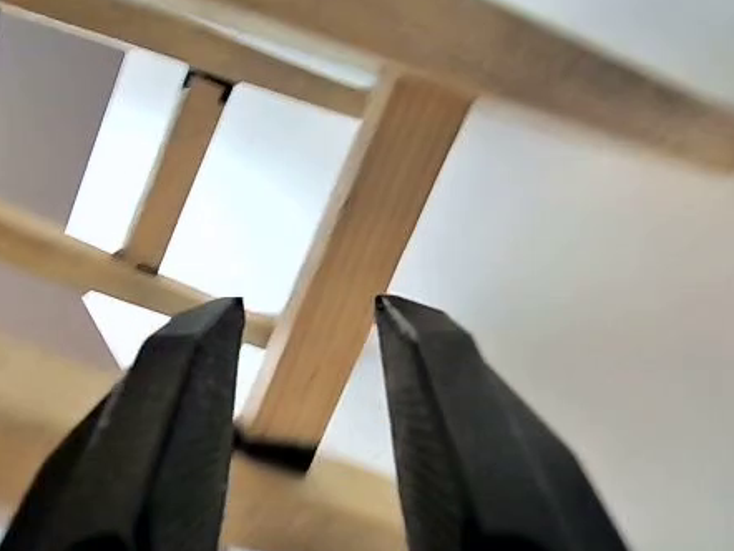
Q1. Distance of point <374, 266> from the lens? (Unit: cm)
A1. Roughly 10.5 cm.

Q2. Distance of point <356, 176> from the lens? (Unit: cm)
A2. Roughly 9.7 cm.

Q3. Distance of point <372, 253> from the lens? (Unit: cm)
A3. Roughly 10.4 cm.

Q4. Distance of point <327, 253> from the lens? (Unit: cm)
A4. Roughly 10.1 cm.

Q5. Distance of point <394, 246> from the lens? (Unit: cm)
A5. Roughly 10.5 cm.

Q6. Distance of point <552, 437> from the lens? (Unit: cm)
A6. Roughly 6.4 cm.

